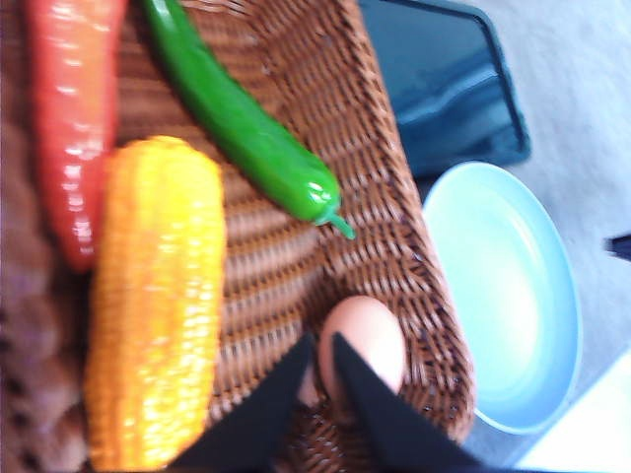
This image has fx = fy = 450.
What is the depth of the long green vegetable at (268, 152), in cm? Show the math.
Actual size ≈ 13.3 cm
Endpoints: (148, 18), (334, 225)
Size in pixels = √((334 - 148)² + (225 - 18)²) = 278 px
Distance from the camera = focal length · actual size / size in pixels = 450 · 13.3 / 278 = 21.5 cm
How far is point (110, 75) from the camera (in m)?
0.18
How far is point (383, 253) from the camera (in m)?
0.25
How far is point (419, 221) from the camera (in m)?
0.24
